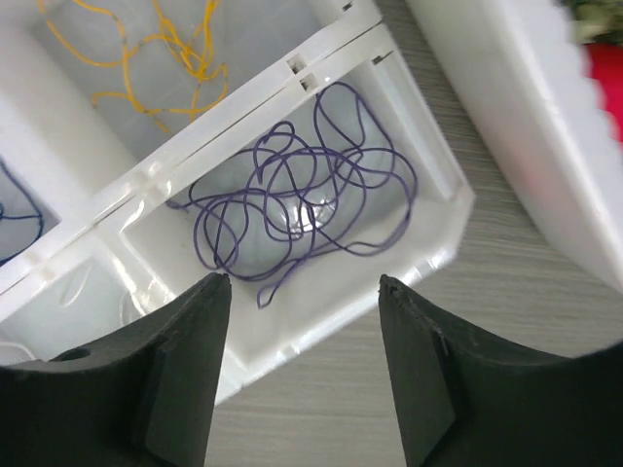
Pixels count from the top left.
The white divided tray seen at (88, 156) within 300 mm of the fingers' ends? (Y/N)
Y.
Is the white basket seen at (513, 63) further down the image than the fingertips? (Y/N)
N.
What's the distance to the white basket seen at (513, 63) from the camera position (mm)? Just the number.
111
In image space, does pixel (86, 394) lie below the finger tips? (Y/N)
Y.
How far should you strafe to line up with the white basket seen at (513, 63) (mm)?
right: 62
